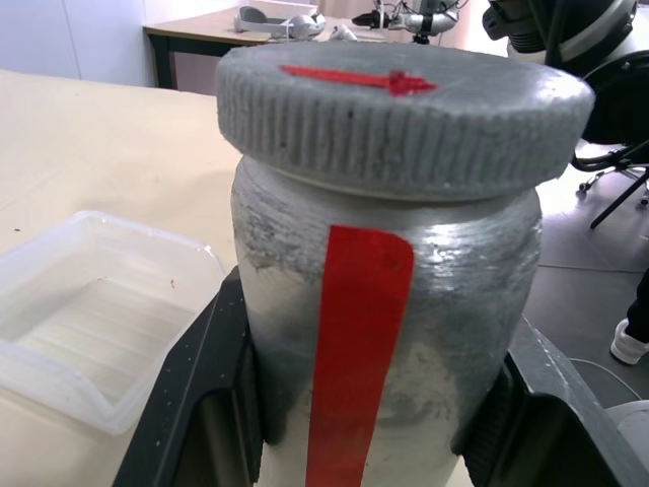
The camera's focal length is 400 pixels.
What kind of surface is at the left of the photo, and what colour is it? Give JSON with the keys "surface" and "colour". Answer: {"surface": "table", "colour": "cream"}
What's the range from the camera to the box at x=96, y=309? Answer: Around 27.2 centimeters
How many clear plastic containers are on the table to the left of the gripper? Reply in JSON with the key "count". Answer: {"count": 1}
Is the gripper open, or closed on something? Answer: Closed around a jar
